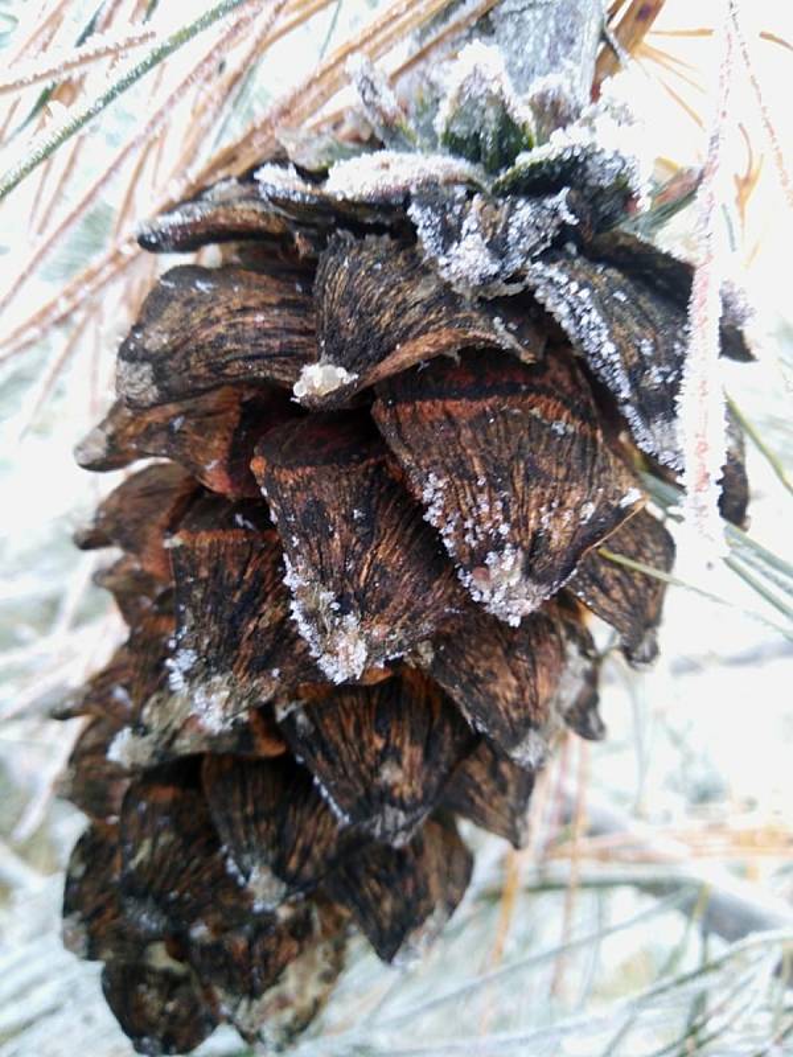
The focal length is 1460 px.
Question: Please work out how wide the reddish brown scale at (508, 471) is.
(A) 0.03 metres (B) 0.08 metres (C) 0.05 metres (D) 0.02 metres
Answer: A

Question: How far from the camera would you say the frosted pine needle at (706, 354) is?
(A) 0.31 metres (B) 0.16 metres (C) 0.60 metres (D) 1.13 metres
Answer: B

